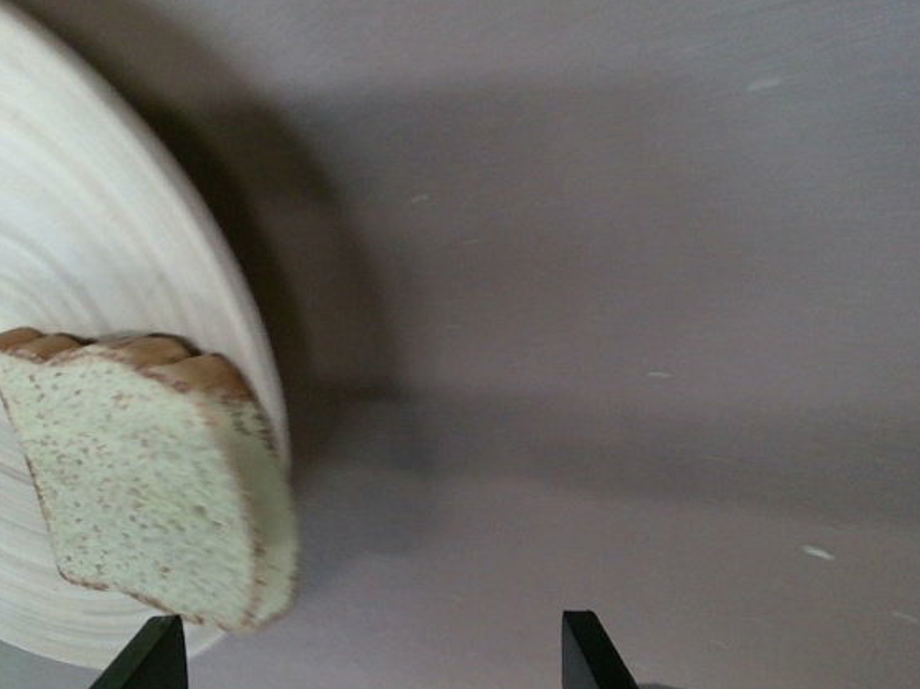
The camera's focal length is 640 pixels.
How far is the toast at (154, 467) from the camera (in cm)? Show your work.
Real span ≈ 11.2 cm
Opposite edges: (110, 338), (208, 625)
Span in the image = sqrt((208 - 110)^2 + (625 - 338)^2) = 303 px
Depth = focal length * real span / span in the image = 640 * 11.2 / 303 = 23.7 cm
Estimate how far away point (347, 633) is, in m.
0.304
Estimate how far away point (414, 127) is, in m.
0.197
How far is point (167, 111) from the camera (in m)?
0.218
